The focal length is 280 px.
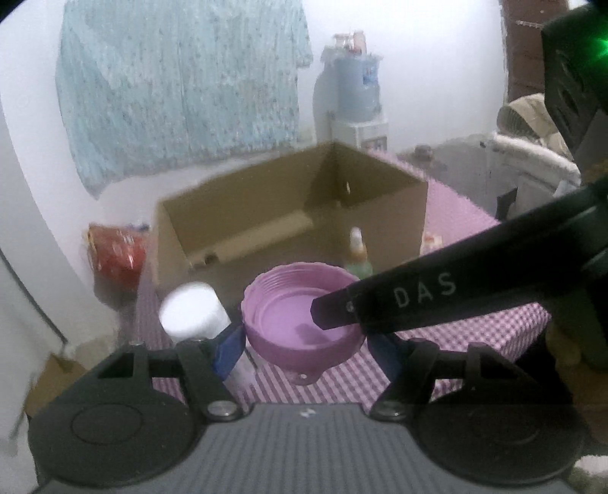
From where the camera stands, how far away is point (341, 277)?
0.163m

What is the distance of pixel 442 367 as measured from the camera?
3.17 inches

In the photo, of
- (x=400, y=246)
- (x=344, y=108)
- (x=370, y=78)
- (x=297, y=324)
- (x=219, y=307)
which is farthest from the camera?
(x=344, y=108)

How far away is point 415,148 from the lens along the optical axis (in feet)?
6.327

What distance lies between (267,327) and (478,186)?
6.023 ft

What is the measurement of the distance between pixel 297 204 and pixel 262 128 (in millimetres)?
1183

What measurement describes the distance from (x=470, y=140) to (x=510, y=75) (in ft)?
3.694

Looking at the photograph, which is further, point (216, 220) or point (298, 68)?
point (298, 68)

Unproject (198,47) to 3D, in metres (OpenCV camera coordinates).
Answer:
(-0.548, -1.080, 1.055)

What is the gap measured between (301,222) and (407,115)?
5.978ft

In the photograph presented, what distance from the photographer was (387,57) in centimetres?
148.6

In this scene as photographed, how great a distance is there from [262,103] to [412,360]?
1.601m

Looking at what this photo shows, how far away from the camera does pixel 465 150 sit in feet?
6.572

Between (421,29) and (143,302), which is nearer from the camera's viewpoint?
(143,302)

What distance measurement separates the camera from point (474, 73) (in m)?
1.819

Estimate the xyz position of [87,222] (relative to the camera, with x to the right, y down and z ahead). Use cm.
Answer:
(-104.4, -18.3, 104.4)

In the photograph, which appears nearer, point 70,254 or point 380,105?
point 70,254

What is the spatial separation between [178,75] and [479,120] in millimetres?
2611

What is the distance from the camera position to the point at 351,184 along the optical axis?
0.473 m

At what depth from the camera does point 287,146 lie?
1.593 m

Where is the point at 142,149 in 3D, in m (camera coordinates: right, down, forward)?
(-0.856, -0.579, 1.218)

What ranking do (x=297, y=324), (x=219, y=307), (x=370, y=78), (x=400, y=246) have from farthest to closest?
(x=370, y=78) > (x=400, y=246) > (x=219, y=307) > (x=297, y=324)

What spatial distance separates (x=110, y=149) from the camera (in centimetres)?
112.6
